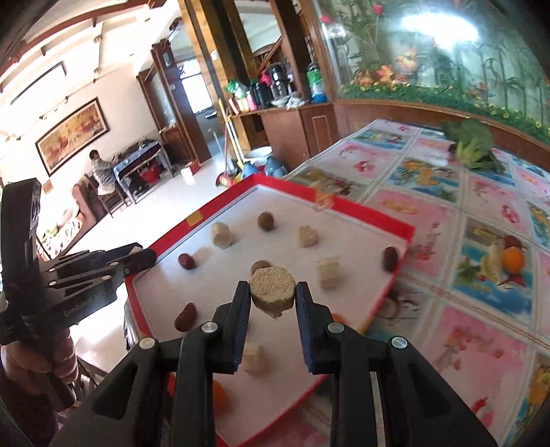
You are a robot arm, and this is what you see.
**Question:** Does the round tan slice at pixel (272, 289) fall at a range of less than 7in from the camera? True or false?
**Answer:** True

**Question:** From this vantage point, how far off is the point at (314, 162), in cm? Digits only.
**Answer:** 38.7

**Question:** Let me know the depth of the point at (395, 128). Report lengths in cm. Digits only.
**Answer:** 47.8

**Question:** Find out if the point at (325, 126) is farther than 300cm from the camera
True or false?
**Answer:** False

